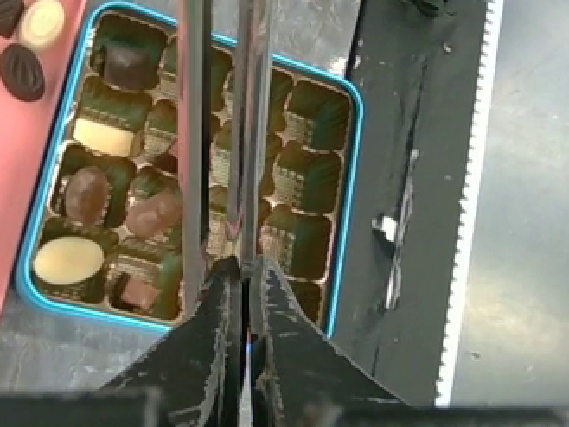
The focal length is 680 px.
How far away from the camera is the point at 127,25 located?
404 millimetres

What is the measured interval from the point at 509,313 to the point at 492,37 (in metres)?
0.235

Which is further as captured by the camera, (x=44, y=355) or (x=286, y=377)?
(x=44, y=355)

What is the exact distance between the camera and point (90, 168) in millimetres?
402

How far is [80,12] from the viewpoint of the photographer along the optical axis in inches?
16.71

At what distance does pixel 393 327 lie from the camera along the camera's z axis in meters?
0.493

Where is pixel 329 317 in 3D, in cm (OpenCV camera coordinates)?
(2.7, 6.2, 41.2)

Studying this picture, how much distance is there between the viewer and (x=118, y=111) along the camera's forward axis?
16.39 inches

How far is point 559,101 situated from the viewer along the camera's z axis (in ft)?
1.983

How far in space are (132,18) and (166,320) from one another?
0.180 metres

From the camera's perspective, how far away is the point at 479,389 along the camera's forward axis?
1.687 feet

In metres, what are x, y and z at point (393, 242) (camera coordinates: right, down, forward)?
(0.080, 0.021, 0.505)

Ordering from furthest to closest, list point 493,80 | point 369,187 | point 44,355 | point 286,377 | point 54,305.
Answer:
point 493,80
point 369,187
point 44,355
point 54,305
point 286,377

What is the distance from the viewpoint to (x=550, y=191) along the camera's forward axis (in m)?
0.580

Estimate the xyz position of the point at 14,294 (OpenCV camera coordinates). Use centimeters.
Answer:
(-15.9, 4.8, 39.3)

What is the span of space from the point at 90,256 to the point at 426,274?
0.823 feet

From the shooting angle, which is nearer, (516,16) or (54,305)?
(54,305)

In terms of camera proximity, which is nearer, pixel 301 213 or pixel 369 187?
pixel 301 213

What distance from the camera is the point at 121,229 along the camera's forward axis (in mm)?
408

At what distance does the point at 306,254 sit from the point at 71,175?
0.509 feet

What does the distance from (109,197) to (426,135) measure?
0.843 ft

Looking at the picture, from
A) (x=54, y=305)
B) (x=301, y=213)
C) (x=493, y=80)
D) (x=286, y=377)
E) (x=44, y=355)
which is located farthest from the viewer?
(x=493, y=80)
